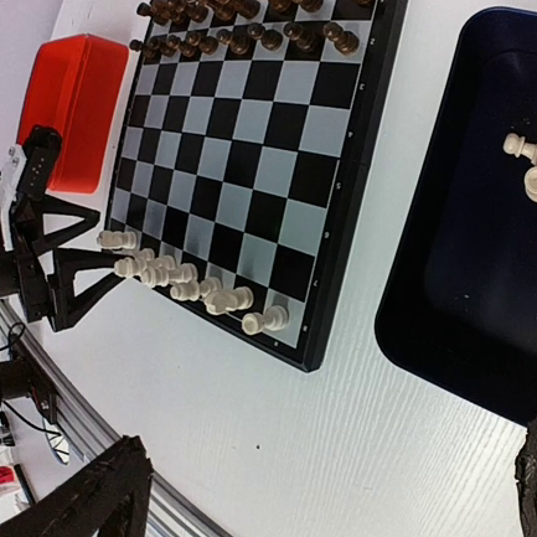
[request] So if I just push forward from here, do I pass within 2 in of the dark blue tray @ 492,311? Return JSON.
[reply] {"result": false}
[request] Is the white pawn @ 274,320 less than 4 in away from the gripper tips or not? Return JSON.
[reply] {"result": false}
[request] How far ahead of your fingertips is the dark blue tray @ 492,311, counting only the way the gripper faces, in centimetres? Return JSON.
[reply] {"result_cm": 13}
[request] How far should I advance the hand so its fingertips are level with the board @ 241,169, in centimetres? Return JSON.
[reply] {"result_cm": 24}
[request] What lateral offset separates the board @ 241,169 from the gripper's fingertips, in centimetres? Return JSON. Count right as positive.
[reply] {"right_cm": -6}
